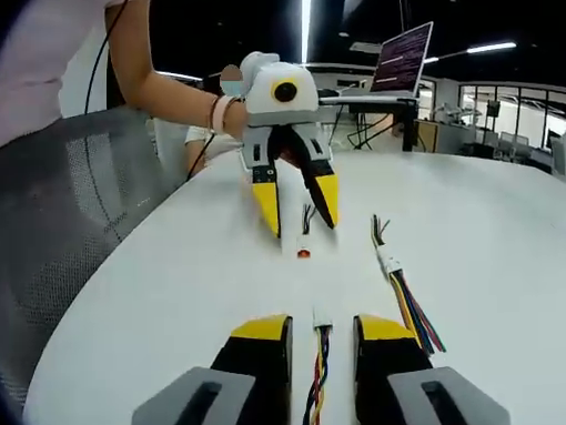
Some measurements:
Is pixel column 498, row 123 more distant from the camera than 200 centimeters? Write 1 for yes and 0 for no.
1
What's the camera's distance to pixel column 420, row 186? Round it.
about 32 centimeters
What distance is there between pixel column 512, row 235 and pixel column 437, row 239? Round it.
about 11 centimeters
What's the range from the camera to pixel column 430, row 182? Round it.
about 34 centimeters
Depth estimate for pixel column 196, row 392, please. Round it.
about 5 centimeters
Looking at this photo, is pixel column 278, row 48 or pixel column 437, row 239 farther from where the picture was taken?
pixel column 278, row 48
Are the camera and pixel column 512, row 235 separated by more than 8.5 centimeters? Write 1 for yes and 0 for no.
1
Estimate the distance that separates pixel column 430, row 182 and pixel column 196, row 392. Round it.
about 41 centimeters
